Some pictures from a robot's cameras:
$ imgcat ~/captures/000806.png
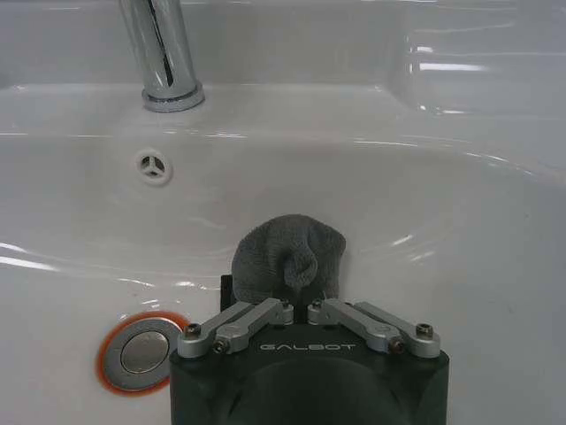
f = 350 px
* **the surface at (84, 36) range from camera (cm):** 30
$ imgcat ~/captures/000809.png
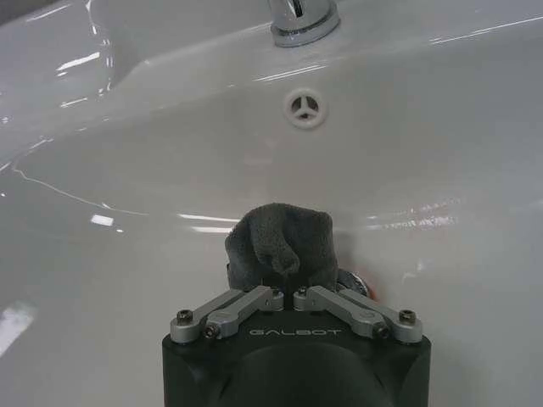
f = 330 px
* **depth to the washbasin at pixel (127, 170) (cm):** 29
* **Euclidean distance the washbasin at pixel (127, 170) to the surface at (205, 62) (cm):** 11
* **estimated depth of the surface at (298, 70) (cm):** 22
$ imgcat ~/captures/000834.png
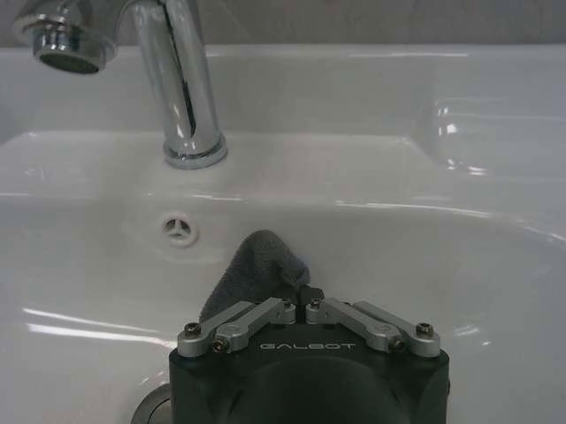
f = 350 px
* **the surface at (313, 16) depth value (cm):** 28
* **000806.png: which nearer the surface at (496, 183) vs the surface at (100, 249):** surface at (496, 183)
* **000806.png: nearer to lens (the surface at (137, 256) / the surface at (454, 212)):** surface at (454, 212)
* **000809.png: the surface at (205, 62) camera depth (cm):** 27
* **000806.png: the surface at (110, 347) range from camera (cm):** 26
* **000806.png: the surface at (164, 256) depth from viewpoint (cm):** 29
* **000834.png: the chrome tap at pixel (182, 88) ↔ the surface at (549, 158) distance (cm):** 27
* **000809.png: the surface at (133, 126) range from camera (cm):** 27
